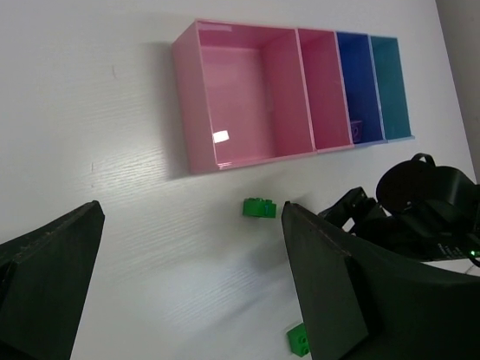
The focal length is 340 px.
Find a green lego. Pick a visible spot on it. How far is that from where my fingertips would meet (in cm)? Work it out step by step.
Where the fingertips would meet: pixel (190, 210), depth ≈ 14.9 cm
Green lego: pixel (256, 206), depth ≈ 44.1 cm
Forward = object depth − fingertip depth = 44.1 − 14.9 = 29.2 cm
Right of the fingertips ≈ 7.2 cm
Down from the fingertips ≈ 3.2 cm
Total distance = √(forward² + right² + down²) = √(29.2² + 7.2² + 3.2²) = 30.2 cm
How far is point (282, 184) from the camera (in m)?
0.498
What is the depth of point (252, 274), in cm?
46.1
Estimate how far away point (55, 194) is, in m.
0.352
